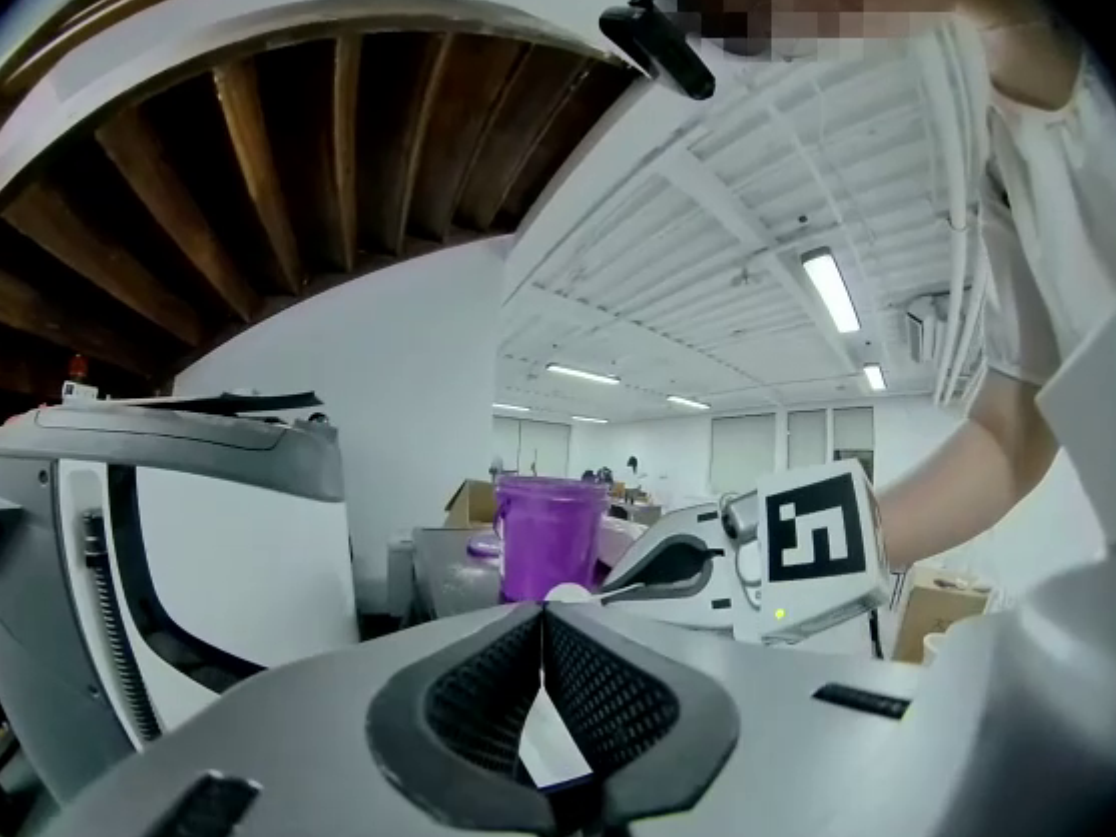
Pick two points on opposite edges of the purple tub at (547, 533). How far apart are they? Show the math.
True size ≈ 12.9 cm
Edges: (501, 537), (598, 537)
Size in the image = 598 - 501 = 97 px
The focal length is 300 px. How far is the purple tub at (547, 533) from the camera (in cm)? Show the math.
Distance = focal length · true size / size in the image = 300 · 12.9 / 97 = 39.9 cm
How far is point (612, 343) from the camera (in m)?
3.644
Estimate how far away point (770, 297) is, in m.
2.177
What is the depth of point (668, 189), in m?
1.373
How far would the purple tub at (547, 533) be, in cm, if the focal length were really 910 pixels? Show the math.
Distance = focal length · true size / size in the image = 910 · 12.9 / 97 = 121.0 cm
